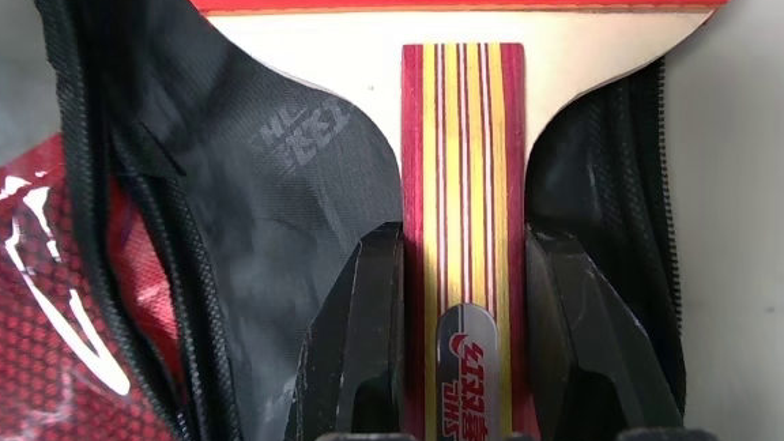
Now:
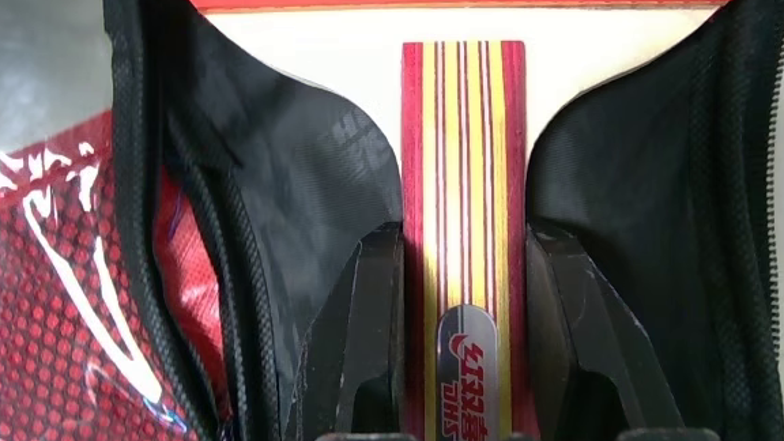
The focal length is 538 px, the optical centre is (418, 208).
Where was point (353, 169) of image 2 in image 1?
[282, 166]
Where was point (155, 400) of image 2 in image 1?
[125, 393]
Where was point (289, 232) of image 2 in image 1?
[230, 229]
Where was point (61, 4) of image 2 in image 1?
[10, 35]
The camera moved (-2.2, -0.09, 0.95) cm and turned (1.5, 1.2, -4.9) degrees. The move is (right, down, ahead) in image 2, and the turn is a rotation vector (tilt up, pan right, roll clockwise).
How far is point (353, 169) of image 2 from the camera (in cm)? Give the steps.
In image 1: (282, 166)
Lens distortion: small
Corrected for the turn = (282, 166) rotated by (-1.5, -1.2, 4.9) degrees = (274, 168)
Parallax in x = 274 - 353 = -79 px
Pixels from centre = 274 - 418 = -144 px
Depth = (focal length × move right - pixels from centre × move ahead) / parallax = (538 × (-2.2) - (-144) × 0.95) / (-79) = (-1183.6 - (-136.8)) / (-79) = -1046.8 / (-79) = 13.3 cm
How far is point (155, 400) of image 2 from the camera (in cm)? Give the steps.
In image 1: (125, 393)
Lens distortion: small
Corrected for the turn = (125, 393) rotated by (-1.5, -1.2, 4.9) degrees = (92, 384)
Parallax in x = 92 - 155 = -63 px
Pixels from centre = 92 - 418 = -326 px
Depth = (focal length × move right - pixels from centre × move ahead) / parallax = (538 × (-2.2) - (-326) × 0.95) / (-63) = (-1183.6 - (-309.7)) / (-63) = -873.9 / (-63) = 13.9 cm
